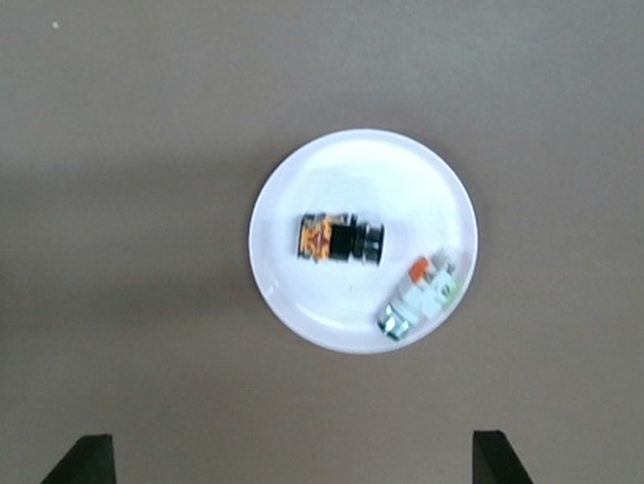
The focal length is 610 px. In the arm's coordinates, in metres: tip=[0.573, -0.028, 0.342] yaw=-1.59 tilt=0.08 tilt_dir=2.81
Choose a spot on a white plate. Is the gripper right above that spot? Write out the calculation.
White plate: at (380, 176)
Spot straight below the gripper: (325, 221)
Gap right in the picture ≈ 0.045 m
Gap up in the picture ≈ 0.033 m
Picture right, in the arm's axes = (cos(yaw), sin(yaw)) = (cos(-1.59), sin(-1.59)) = (-0.019, -1.000)
Picture up, in the arm's axes = (-sin(yaw), cos(yaw)) = (1.000, -0.019)
Move = gap right × picture right + gap up × picture up = 0.045 × (-0.019, -1.000) + 0.033 × (1.000, -0.019) = (0.032, -0.046) m
Goal = tip + move = (0.573, -0.028) + (0.032, -0.046) = (0.605, -0.074) m
Distance to move = √(0.032² + (-0.046)²) = 0.056 m
Lined up (within 0.02 m)? 0.056 ≥ 0.02, so no
